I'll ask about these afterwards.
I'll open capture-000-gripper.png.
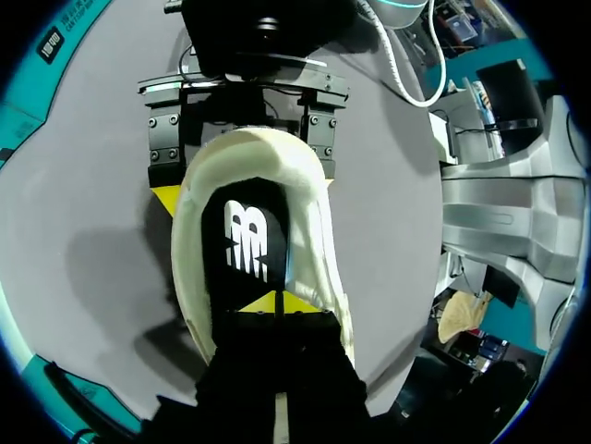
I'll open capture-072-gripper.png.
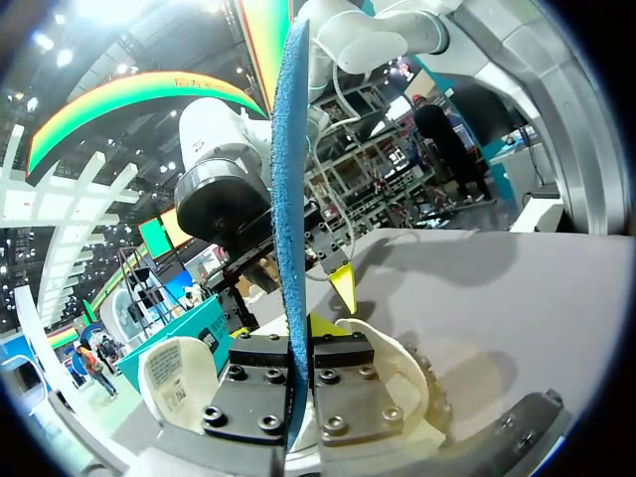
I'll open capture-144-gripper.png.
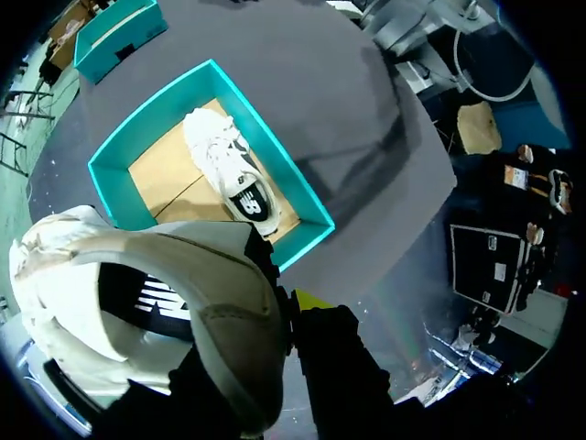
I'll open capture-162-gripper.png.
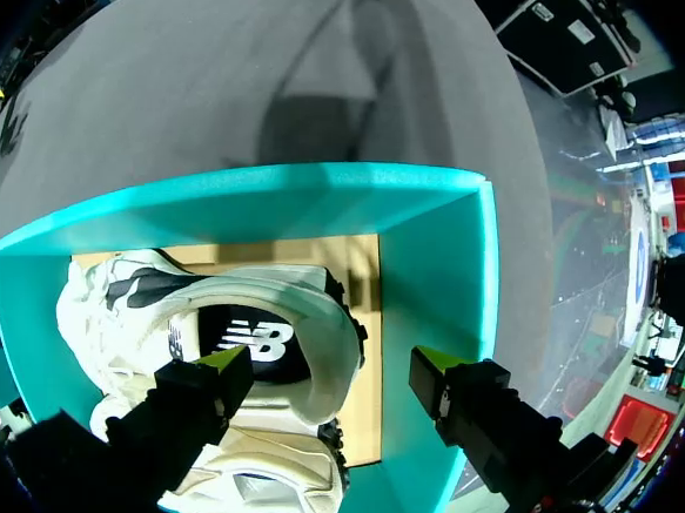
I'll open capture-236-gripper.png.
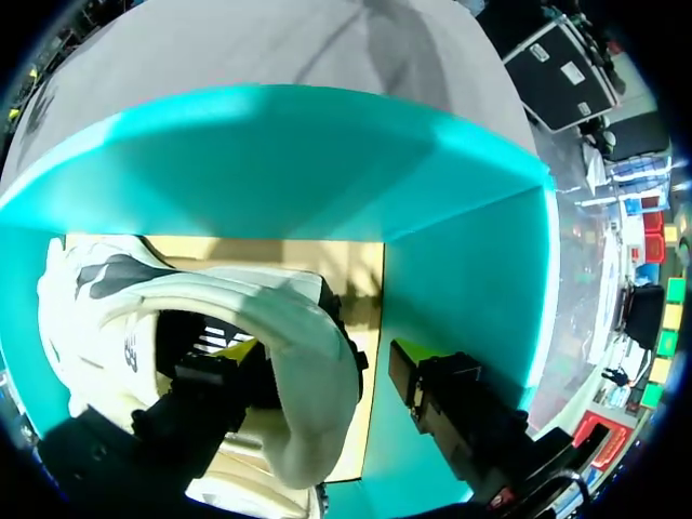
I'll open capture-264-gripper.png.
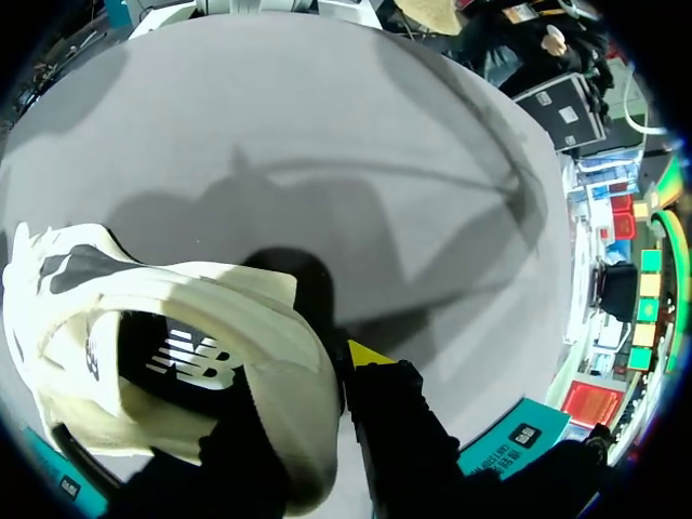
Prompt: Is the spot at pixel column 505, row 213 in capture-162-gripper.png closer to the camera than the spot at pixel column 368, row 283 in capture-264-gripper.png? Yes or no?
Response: No

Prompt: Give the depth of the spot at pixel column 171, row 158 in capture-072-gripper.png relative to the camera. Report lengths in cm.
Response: Roughly 490.7 cm

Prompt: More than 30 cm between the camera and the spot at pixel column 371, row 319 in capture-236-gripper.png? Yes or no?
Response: No

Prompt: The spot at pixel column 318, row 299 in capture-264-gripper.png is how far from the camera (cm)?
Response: Roughly 15.8 cm

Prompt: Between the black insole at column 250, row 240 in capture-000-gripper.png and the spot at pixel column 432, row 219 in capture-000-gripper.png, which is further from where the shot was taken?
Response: The spot at pixel column 432, row 219 in capture-000-gripper.png

